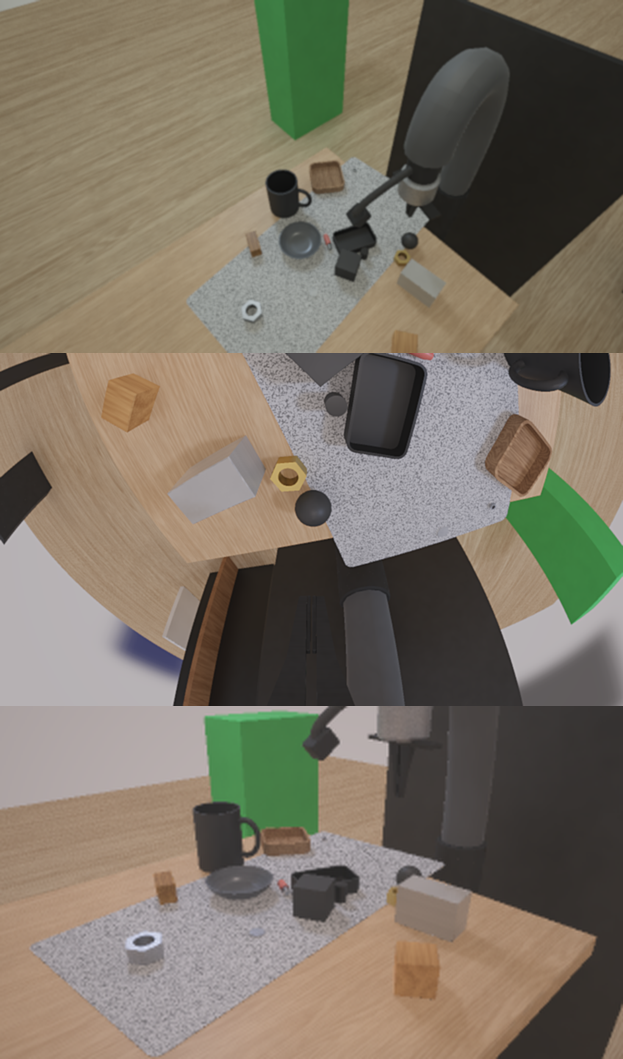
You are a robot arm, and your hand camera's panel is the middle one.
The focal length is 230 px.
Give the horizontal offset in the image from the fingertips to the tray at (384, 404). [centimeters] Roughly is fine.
7 cm right
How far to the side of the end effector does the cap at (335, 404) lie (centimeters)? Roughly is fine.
2 cm right
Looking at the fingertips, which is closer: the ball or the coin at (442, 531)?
the ball
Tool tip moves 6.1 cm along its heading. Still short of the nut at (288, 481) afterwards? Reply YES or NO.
YES
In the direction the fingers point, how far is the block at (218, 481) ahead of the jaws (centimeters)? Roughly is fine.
9 cm
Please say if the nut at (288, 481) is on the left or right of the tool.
left
